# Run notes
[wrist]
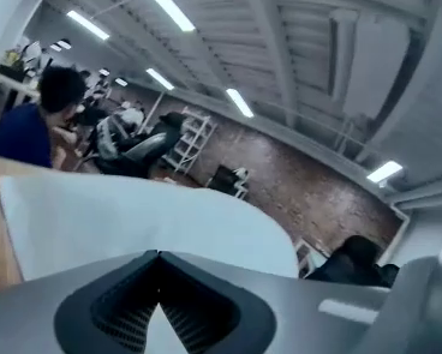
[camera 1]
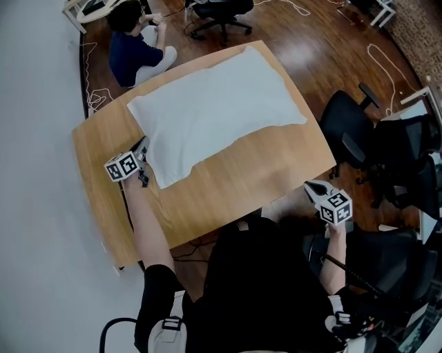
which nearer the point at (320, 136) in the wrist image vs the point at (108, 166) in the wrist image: the point at (108, 166) in the wrist image
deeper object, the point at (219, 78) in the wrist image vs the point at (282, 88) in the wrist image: the point at (219, 78) in the wrist image
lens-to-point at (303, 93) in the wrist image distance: 3.52 m
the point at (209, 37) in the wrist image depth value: 3.07 m
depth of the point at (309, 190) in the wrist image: 4.70 m
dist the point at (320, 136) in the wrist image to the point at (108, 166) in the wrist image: 4.84 m
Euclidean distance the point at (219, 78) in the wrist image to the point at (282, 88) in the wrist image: 1.74 m
